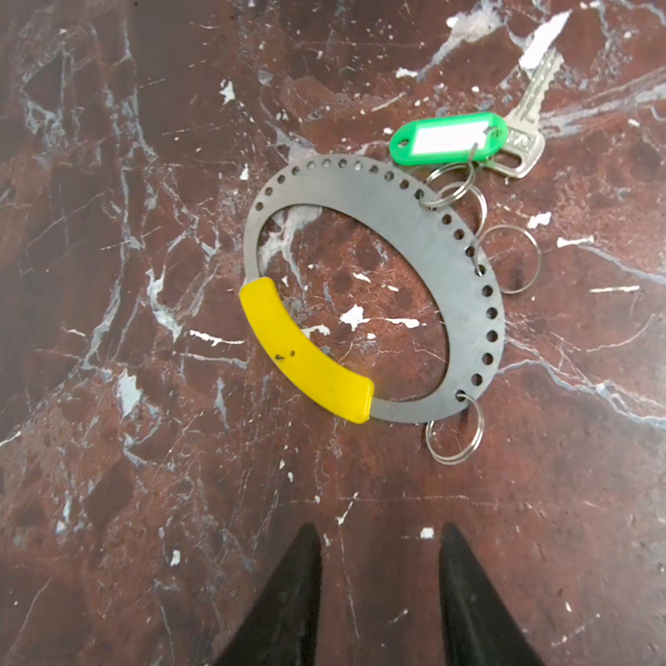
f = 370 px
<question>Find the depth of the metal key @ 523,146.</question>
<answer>approx. 5.9 inches</answer>
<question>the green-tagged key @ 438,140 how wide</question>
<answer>approx. 0.7 inches</answer>
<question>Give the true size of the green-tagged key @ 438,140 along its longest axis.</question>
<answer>approx. 1.9 inches</answer>
